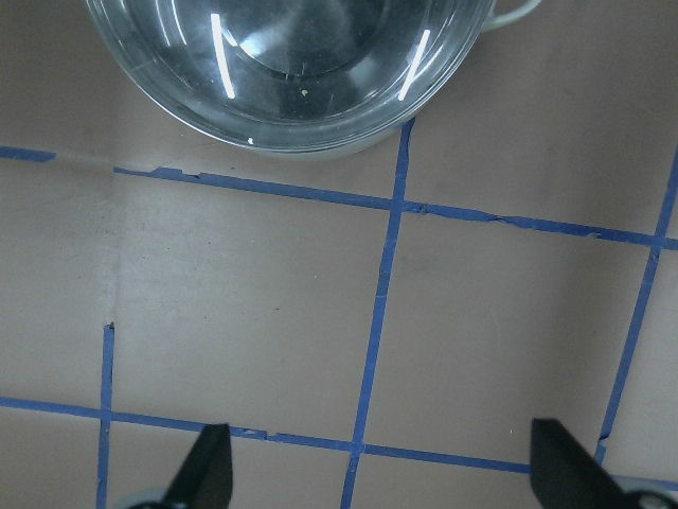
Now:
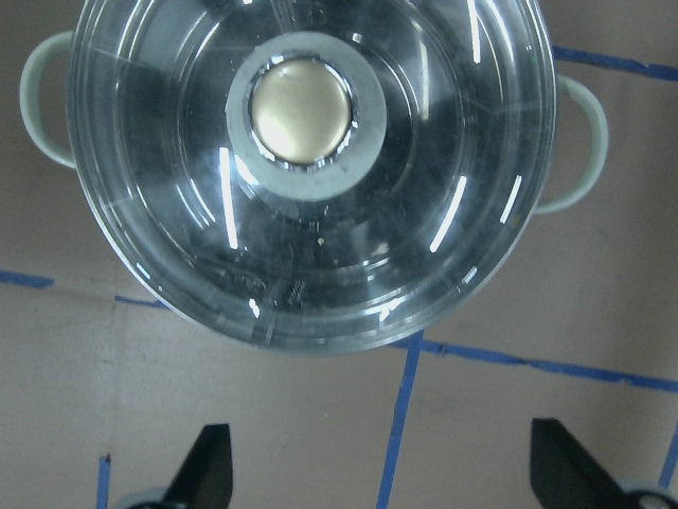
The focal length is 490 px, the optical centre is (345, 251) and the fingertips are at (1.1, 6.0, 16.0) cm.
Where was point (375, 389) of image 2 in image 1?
[361, 250]
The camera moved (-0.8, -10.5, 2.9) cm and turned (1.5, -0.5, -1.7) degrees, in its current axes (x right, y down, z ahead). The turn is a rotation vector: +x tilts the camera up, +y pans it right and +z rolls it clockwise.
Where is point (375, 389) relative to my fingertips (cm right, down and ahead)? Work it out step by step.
Same point in image 1: (361, 250)
Lens distortion: small
Corrected for the turn = (361, 250) rotated by (-1.5, 0.5, 1.7) degrees = (365, 263)
Parallax in y = 263 - 389 = -126 px
Pixels from centre = 263 - 251 = 12 px
Depth = (focal length * move down - pixels from centre * move ahead) / parallax = (490 * (-10.5) - 12 * 2.9) / (-126) = (-5145 - 34.8) / (-126) = -5179.8 / (-126) = 41.1 cm
Right of the camera = (x - centre x) * depth / focal length = (375 - 345) * 41.1 / 490 = 2.5 cm
Down from the camera = (y - centre y) * depth / focal length = (389 - 251) * 41.1 / 490 = 11.6 cm
Offset = (right, down, depth) - fingertips = (2.5, 11.6, 41.1) - (1.1, 6.0, 16.0) = (1.4, 5.6, 25.1) cm
Between the fingers? no
